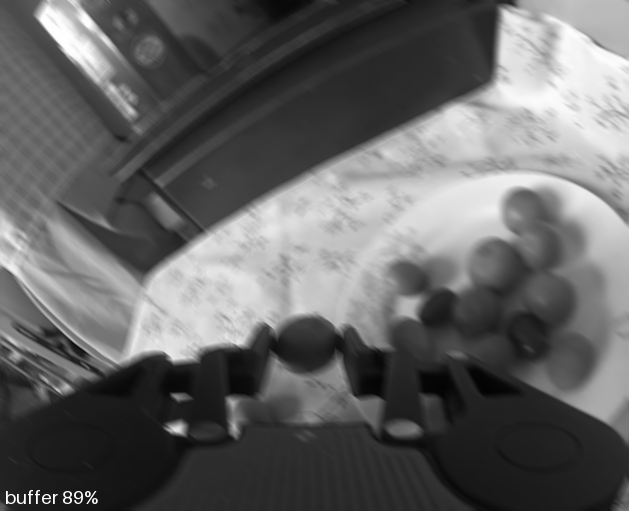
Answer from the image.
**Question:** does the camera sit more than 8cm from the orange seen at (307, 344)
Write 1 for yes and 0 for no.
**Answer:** 1

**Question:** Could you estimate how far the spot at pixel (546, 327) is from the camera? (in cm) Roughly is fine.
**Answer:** Around 14cm.

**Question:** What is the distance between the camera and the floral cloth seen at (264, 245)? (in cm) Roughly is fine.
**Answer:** Around 35cm.

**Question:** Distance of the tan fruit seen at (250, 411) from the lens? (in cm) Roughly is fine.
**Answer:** Around 21cm.

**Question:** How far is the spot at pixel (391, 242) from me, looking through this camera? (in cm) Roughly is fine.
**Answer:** Around 24cm.

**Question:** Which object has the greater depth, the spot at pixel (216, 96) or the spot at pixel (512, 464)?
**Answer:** The spot at pixel (216, 96).

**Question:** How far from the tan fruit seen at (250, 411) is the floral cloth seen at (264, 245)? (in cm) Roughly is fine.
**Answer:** Around 19cm.

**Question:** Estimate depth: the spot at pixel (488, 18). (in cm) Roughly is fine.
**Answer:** Around 23cm.

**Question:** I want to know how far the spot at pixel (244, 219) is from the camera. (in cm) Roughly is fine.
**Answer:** Around 40cm.

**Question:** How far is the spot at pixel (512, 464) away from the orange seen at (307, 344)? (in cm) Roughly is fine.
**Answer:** Around 10cm.

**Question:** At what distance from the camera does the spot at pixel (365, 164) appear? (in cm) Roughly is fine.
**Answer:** Around 34cm.

